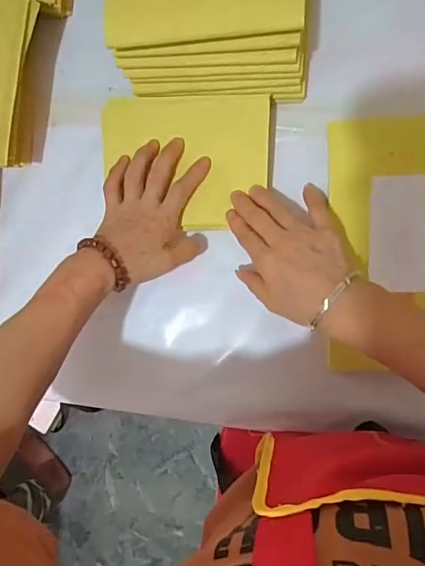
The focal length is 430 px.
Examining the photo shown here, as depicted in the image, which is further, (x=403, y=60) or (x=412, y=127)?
(x=403, y=60)

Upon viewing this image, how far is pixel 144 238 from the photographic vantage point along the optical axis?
0.389 metres

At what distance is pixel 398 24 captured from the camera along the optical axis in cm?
44.0

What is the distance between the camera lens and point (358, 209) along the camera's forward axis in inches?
15.75

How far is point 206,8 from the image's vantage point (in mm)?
481

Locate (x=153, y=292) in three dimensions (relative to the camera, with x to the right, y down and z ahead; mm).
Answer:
(-63, 11, 460)

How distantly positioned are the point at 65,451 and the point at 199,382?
118.7 cm

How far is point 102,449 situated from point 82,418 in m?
0.124

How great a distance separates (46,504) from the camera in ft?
4.146

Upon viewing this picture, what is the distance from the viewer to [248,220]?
0.387 m

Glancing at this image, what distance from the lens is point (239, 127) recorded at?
407 mm

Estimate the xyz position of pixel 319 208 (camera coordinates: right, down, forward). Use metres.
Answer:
(0.094, -0.065, 0.377)

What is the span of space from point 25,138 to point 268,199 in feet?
0.905

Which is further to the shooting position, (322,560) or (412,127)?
(412,127)

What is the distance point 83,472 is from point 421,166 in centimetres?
142.8

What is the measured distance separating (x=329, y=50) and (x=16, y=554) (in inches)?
20.50

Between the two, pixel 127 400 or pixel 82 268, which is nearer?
pixel 82 268

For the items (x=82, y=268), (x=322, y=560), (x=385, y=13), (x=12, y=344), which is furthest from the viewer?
(x=385, y=13)

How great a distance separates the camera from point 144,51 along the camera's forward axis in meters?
0.384

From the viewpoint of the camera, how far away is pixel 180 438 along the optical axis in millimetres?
1395

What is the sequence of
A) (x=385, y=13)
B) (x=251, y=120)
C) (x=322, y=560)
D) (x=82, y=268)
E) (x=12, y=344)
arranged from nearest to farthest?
(x=322, y=560) → (x=12, y=344) → (x=82, y=268) → (x=251, y=120) → (x=385, y=13)

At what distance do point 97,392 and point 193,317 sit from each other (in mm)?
127

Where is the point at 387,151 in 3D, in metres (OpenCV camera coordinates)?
(0.161, -0.121, 0.395)
